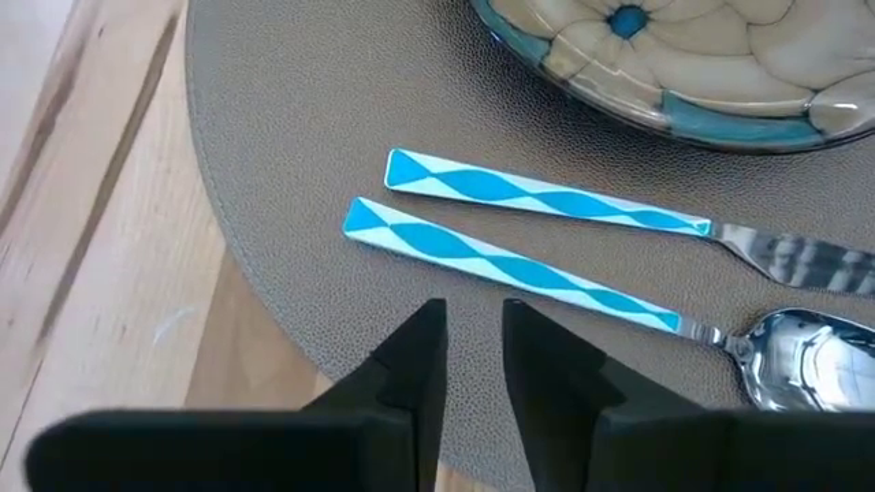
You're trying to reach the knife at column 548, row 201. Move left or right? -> Right.
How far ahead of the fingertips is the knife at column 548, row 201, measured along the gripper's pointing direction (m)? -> 0.06 meters.
